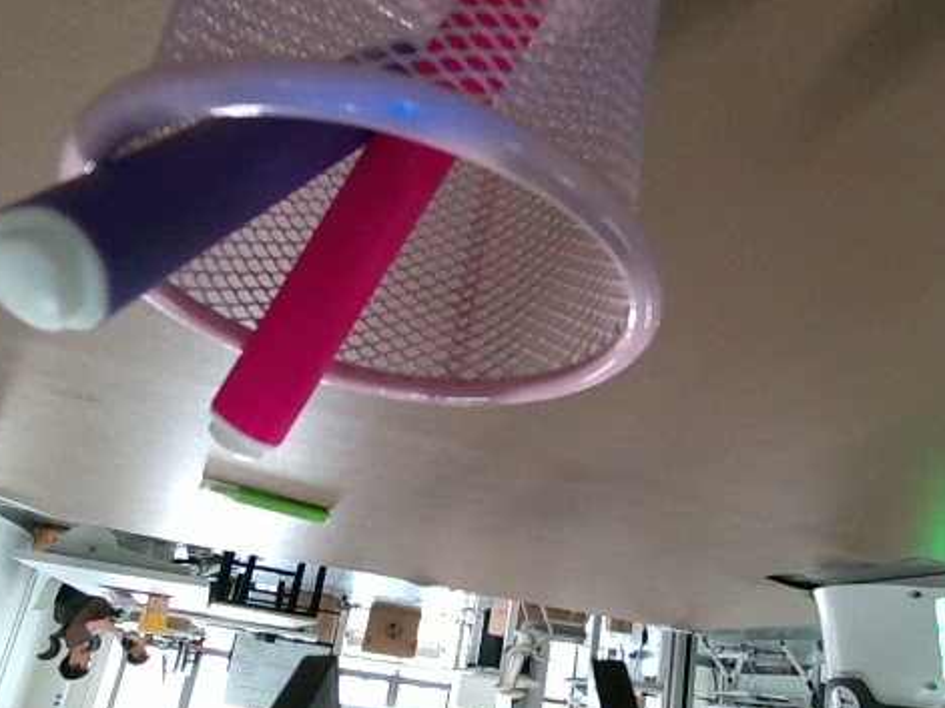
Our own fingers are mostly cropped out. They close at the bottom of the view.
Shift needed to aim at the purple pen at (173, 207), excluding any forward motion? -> left by 32 millimetres, then up by 93 millimetres
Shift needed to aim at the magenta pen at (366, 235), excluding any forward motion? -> left by 15 millimetres, then up by 93 millimetres
